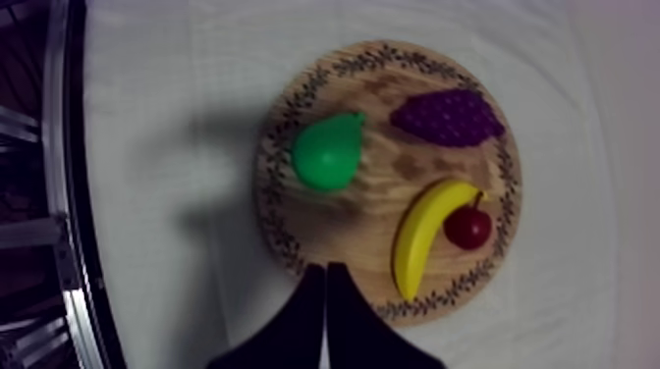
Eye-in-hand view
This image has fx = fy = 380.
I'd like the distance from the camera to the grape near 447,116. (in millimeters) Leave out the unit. 366
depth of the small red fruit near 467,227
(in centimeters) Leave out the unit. 37.4
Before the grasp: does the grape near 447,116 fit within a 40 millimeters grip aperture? Nope.
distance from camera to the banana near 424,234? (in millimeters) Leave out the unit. 365
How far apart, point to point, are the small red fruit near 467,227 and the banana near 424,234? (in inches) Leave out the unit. 1.9
